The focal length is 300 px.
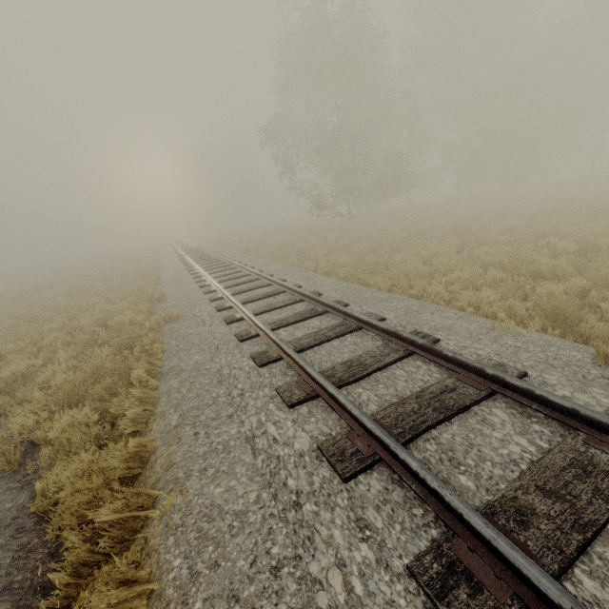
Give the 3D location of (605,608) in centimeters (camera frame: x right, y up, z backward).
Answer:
(161, -163, -163)

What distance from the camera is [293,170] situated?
28.5 metres

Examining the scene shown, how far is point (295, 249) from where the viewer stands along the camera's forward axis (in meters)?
18.2

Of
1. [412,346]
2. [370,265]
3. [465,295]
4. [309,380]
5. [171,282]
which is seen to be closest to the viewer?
[309,380]

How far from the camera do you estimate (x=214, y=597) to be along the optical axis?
6.95 ft

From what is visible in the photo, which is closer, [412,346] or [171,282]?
[412,346]

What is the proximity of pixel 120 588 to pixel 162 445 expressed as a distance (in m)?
1.66

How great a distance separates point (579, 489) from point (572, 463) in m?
0.24

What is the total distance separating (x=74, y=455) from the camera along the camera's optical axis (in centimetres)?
462

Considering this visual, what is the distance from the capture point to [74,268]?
3356cm

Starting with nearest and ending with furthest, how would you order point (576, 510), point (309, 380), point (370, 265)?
point (576, 510)
point (309, 380)
point (370, 265)

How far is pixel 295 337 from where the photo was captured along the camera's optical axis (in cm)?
562

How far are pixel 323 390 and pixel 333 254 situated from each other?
1225 cm

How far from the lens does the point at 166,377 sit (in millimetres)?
5434

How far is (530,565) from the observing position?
1.66m

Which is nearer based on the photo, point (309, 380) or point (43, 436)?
point (309, 380)

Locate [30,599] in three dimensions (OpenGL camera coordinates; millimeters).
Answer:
(-2543, -2746, -2830)

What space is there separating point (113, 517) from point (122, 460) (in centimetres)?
105

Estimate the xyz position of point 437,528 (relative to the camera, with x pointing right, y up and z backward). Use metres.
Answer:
(0.93, -1.58, -2.14)

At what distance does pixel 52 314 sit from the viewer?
1288 cm

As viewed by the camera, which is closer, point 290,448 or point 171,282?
point 290,448
